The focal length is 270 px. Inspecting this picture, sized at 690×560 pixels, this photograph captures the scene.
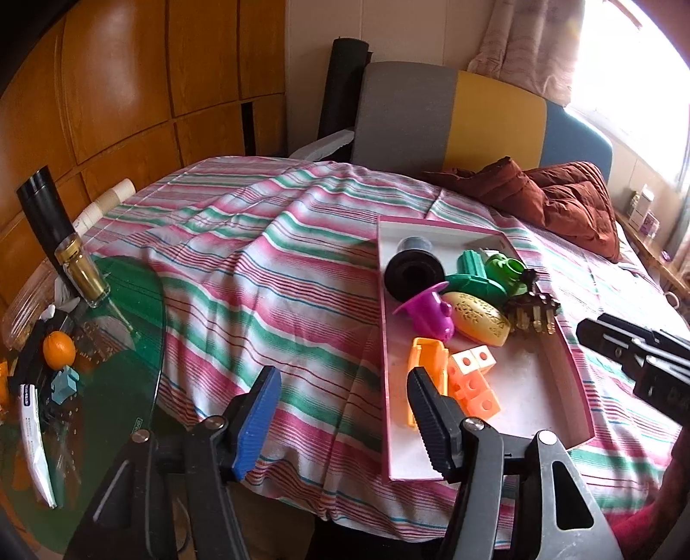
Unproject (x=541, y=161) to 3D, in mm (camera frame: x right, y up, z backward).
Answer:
(760, 533, -690)

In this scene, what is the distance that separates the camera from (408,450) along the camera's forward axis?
0.162 metres

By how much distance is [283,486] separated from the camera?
16.4 centimetres

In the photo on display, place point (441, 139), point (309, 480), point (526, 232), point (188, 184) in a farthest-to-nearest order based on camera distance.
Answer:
point (441, 139) → point (188, 184) → point (526, 232) → point (309, 480)

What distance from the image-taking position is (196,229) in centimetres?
36.1

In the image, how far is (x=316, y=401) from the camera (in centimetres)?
18.9

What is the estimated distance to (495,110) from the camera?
66.6cm

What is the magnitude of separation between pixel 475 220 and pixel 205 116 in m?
0.988

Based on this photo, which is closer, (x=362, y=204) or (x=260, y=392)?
(x=260, y=392)

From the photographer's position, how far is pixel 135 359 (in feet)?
0.669

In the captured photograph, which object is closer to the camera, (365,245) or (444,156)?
(365,245)

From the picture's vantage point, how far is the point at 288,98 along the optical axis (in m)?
1.112

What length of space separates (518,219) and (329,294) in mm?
423

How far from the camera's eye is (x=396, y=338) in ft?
0.750

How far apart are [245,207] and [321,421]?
1.218 ft

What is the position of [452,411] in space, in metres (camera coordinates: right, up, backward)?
(0.039, -0.039, -0.081)

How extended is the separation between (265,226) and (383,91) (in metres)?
0.883
